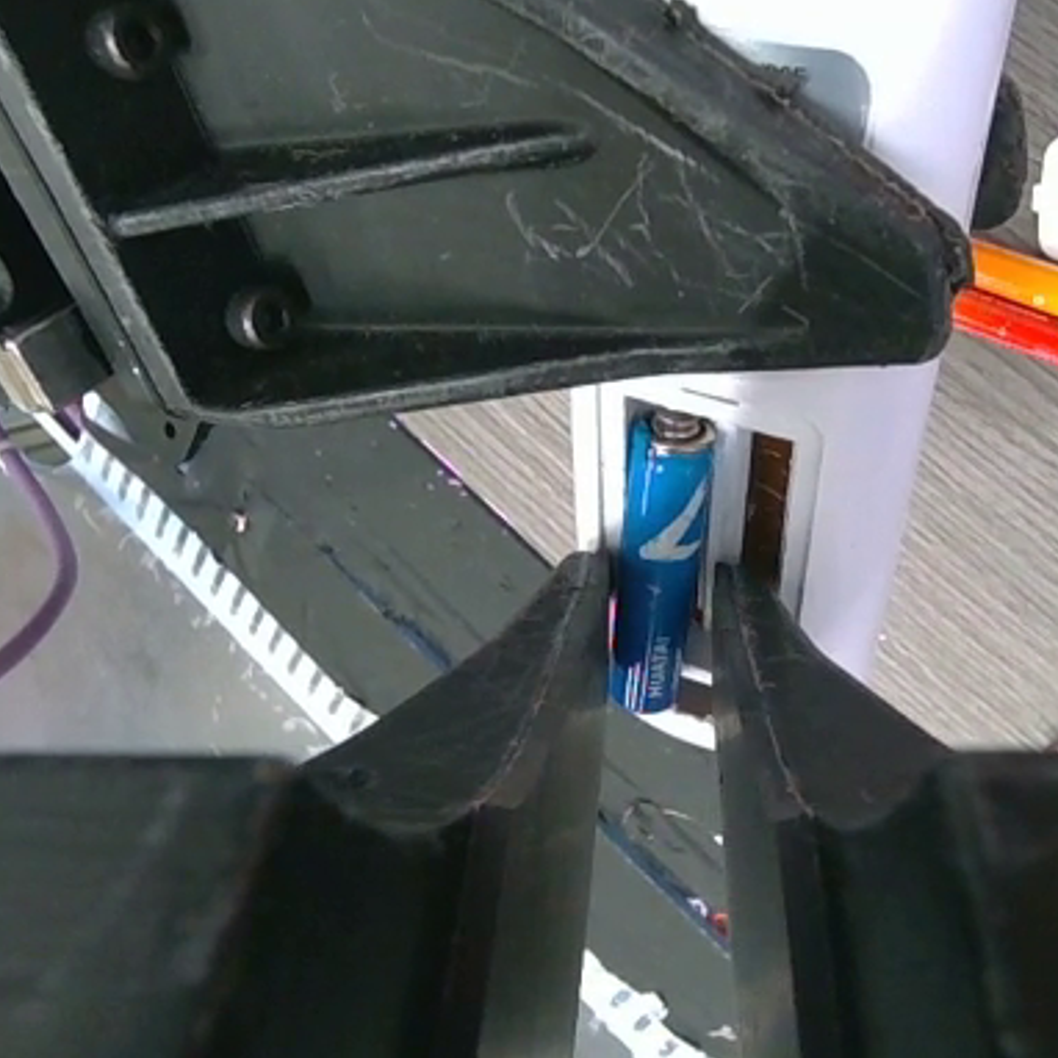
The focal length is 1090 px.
From where the picture was taken, the blue battery at 668,461 is about 12.7 cm away.
In the real scene, the blue battery at 668,461 and the orange battery at 1039,283 are separated by 13.9 cm, point to point.
A grasp on the blue battery at 668,461 requires a jaw opening of about 1.1 cm.
